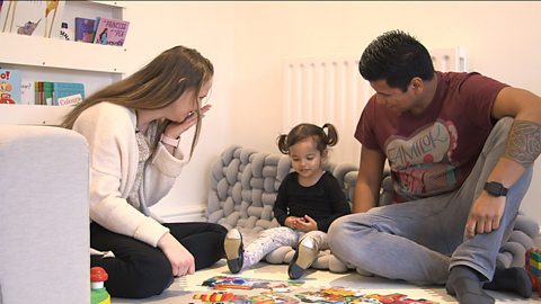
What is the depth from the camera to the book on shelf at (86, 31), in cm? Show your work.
Edges: (85, 18), (85, 42)
Real size across the line of sight ≈ 7.6 cm
Size in pixels = 42 - 18 = 24 px
Focal length ≈ 650 px
Depth = focal length * real size / size in pixels = 650 * 7.6 / 24 = 205.8 cm
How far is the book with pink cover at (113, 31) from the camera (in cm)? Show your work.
Edges: (96, 29), (127, 34)
Real size across the line of sight ≈ 10.0 cm
Size in pixels = sqrt((127 - 96)^2 + (34 - 29)^2) = 31 px
Depth = focal length * real size / size in pixels = 650 * 10.0 / 31 = 209.7 cm
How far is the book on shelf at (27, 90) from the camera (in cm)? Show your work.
Edges: (27, 78), (27, 104)
Real size across the line of sight ≈ 7.8 cm
Size in pixels = 104 - 78 = 26 px
Depth = focal length * real size / size in pixels = 650 * 7.8 / 26 = 195.0 cm
